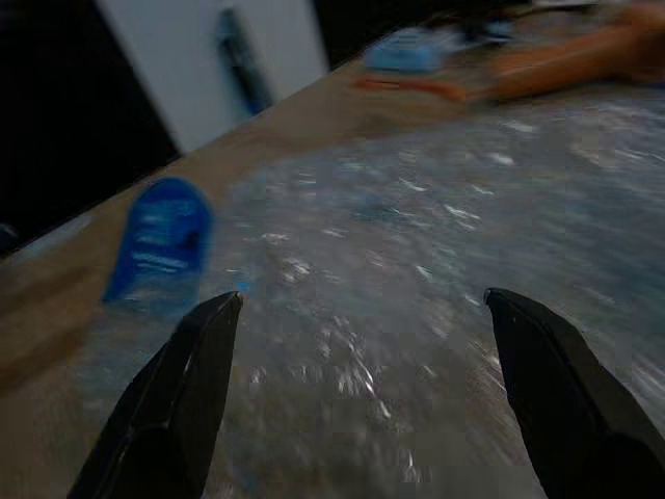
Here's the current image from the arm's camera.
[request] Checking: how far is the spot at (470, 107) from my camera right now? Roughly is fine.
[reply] 33cm
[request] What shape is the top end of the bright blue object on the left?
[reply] Rounded, like an arch
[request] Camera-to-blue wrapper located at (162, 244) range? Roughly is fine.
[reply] 26cm
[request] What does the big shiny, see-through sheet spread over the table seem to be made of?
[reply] It seems to be made of clear plastic.
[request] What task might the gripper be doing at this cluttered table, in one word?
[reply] Tidying
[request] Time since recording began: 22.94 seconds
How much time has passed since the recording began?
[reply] 22.94 seconds have passed since the recording began.
